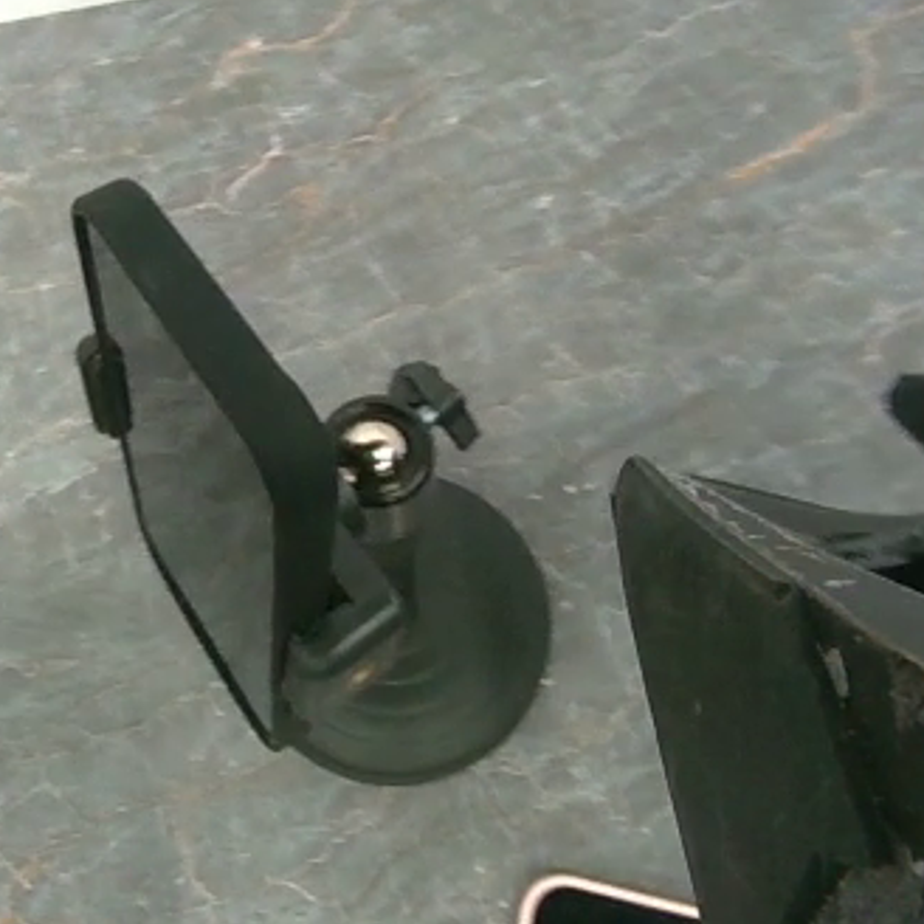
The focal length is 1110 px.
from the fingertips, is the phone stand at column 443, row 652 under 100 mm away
no
